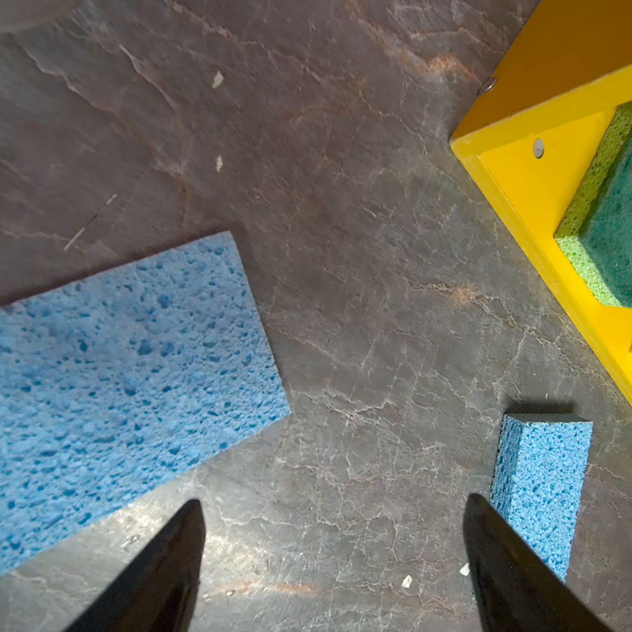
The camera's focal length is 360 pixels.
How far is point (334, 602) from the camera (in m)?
0.19
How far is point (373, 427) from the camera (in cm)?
18.8
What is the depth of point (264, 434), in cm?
16.3
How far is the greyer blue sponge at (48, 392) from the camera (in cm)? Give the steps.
Real size ≈ 7.4 cm
Opposite edges: (18, 302), (92, 522)
Size in pixels = √((92 − 18)² + (522 − 302)²) = 232 px
Depth = focal length × real size ÷ size in pixels = 360 × 7.4 ÷ 232 = 11.5 cm
